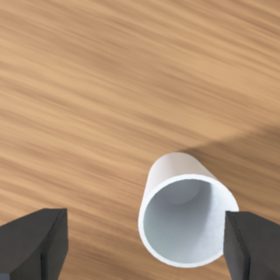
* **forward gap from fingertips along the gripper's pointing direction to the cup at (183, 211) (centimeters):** 22.0
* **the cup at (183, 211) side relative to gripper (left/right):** right
